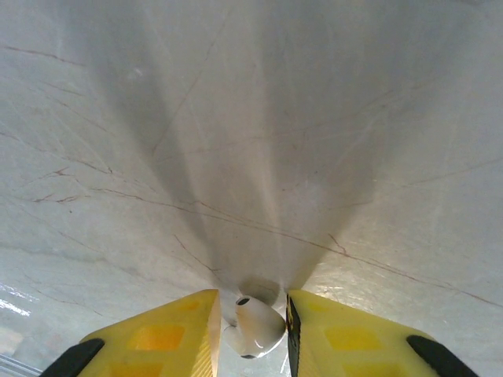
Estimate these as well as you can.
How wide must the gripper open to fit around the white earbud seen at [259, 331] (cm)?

1.4 cm.

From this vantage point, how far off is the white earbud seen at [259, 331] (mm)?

86 mm.

